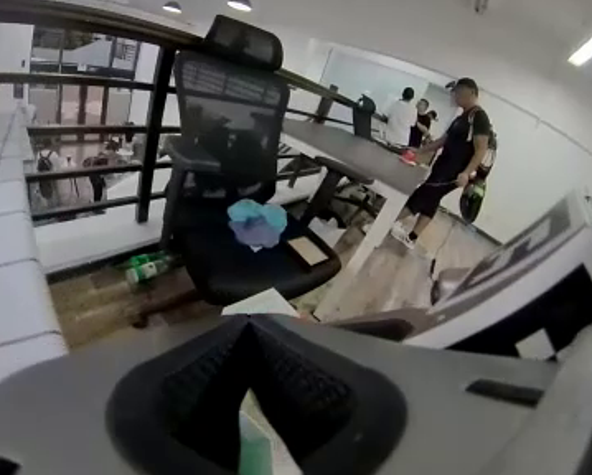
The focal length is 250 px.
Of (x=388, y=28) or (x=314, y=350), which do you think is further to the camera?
(x=388, y=28)

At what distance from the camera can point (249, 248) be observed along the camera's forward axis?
2.344ft

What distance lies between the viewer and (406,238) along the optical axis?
2.344 meters

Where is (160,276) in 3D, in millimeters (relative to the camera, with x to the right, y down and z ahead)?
(-577, 188, 984)

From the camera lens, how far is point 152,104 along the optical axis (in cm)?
73.4

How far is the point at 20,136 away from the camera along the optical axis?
0.226 metres

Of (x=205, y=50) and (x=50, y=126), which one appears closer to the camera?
(x=50, y=126)

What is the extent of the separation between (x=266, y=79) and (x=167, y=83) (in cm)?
40.1

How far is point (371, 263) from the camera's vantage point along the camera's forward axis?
73.20 inches

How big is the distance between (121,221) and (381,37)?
4608mm

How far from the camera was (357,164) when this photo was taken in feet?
3.059

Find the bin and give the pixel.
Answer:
(256, 456)

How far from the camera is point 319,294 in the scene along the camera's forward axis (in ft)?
4.428

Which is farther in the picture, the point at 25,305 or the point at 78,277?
the point at 78,277

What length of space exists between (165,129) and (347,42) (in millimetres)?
4293

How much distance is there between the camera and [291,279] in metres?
0.689

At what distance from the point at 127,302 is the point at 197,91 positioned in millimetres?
842

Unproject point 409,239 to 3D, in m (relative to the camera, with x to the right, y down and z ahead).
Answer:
(1.066, 0.043, 2.341)
